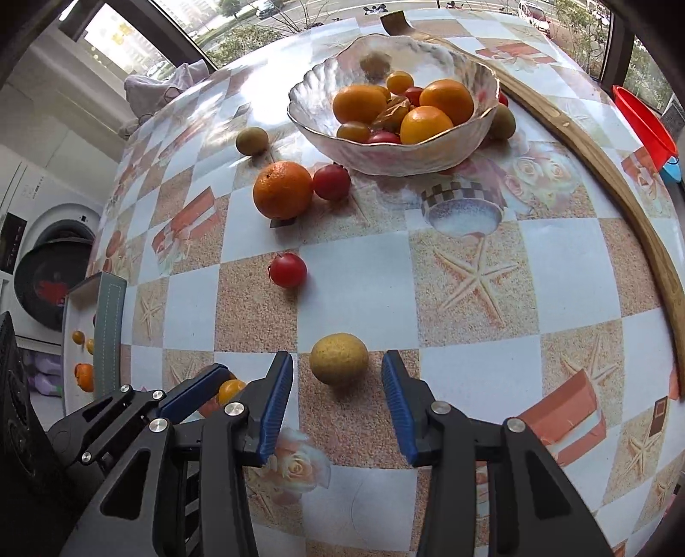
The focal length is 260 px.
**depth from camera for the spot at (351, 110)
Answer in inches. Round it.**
6 inches

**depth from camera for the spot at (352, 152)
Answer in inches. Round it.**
5 inches

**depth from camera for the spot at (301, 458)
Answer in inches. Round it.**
5 inches

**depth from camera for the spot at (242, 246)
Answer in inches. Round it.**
7 inches

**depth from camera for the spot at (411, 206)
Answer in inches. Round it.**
6 inches

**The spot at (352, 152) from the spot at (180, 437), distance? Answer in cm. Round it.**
14 centimeters

